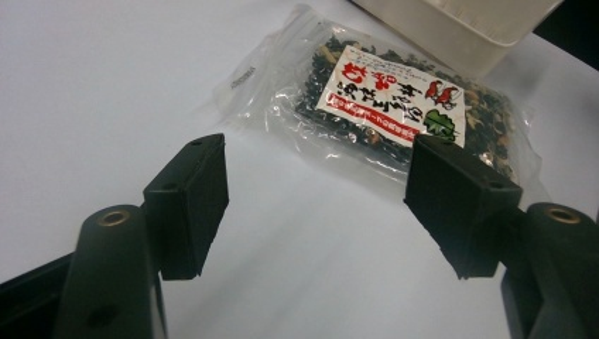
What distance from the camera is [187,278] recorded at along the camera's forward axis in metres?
0.081

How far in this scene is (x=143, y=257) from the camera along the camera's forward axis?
6.0 cm

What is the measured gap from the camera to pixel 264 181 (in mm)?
217

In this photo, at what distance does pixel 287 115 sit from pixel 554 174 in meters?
0.264

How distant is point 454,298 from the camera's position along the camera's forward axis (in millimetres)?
201

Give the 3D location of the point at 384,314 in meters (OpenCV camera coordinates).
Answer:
(0.052, 0.087, 0.185)

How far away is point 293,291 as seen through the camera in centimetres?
18.0

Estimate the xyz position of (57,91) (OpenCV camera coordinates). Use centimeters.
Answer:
(-17.6, -5.7, 22.1)

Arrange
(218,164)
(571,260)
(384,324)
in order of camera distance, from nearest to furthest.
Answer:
1. (571,260)
2. (218,164)
3. (384,324)

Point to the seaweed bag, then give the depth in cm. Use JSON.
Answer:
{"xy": [384, 106], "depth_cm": 25.6}

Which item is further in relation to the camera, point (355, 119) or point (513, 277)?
point (355, 119)

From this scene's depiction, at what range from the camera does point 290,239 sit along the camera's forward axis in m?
0.198

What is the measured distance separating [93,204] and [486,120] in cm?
31.2

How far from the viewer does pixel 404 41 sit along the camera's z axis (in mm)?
359

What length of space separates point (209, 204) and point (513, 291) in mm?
79

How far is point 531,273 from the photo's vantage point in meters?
0.063

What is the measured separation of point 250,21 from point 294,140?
0.162 metres

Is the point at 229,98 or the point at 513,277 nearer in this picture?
the point at 513,277
